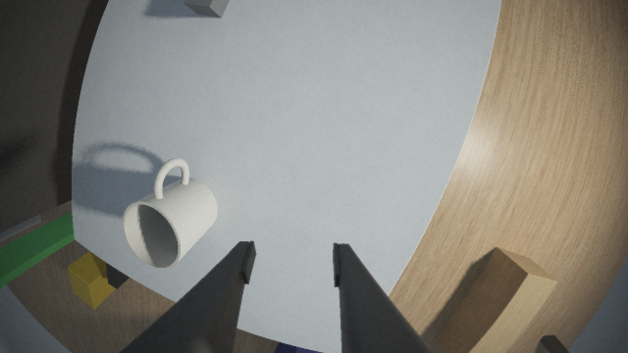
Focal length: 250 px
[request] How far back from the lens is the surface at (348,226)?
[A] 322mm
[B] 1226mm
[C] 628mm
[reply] [A]
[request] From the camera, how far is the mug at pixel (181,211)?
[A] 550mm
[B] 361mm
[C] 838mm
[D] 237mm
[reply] [D]
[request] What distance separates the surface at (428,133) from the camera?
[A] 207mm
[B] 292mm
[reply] [B]
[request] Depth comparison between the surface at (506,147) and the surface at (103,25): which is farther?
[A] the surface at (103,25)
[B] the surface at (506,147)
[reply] [B]
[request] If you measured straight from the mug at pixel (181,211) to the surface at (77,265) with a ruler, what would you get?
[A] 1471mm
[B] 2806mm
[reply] [A]
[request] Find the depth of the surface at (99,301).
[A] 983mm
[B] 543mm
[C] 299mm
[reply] [A]
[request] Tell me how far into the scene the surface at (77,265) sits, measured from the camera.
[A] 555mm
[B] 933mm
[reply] [B]
